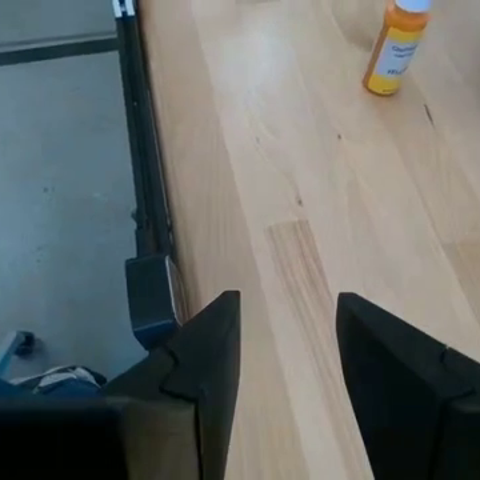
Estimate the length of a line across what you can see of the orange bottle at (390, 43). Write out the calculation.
True size ~ 3.0 cm
Edges: (378, 39), (413, 50)
Apparent size = sqrt((413 - 378)**2 + (50 - 39)**2) = 37 px
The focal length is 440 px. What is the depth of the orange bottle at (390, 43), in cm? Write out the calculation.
Depth = focal length * true size / apparent size = 440 * 3.0 / 37 = 35.7 cm
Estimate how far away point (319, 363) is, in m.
0.28
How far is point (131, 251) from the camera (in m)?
1.23
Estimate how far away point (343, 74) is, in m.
0.41
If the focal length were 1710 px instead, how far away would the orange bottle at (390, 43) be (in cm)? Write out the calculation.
Depth = focal length * true size / apparent size = 1710 * 3.0 / 37 = 138.6 cm
